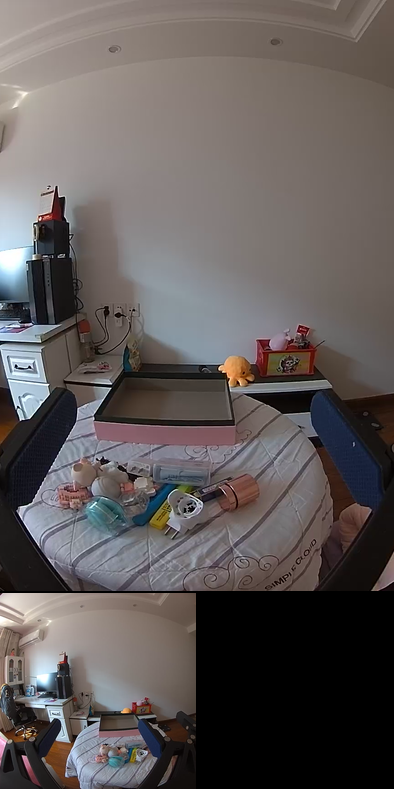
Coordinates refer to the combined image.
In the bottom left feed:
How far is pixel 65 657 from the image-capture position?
58.30 inches

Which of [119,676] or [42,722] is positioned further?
[42,722]

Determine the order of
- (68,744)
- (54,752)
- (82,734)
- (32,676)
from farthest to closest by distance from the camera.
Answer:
(32,676) > (68,744) > (54,752) > (82,734)

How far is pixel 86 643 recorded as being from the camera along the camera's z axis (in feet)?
5.406

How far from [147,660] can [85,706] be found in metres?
1.524

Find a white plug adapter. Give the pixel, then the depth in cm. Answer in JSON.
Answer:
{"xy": [141, 754], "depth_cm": 31.6}

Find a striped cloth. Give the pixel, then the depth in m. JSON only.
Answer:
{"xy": [89, 771], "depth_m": 0.269}

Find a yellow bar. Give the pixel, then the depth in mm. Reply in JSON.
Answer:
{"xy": [133, 755], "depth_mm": 328}

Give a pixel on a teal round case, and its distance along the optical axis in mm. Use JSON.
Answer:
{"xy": [115, 761], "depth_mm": 285}

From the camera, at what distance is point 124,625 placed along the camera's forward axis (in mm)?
1531

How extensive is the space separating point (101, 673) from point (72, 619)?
1.451 m

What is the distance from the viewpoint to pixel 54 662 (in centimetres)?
174.4

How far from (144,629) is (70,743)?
105.14 inches

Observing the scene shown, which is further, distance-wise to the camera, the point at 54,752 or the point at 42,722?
the point at 42,722

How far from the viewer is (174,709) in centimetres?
163.7

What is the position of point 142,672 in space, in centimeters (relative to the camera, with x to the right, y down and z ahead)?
(85.2, -36.7, 162.2)

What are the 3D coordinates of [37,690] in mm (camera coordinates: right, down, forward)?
(-1286, -18, 1678)

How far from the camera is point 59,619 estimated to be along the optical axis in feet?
5.279

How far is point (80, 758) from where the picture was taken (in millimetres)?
342

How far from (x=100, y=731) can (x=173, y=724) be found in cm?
211.6

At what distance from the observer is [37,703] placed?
1.294 meters

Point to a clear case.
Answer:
[134,744]

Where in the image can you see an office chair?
(18, 713)
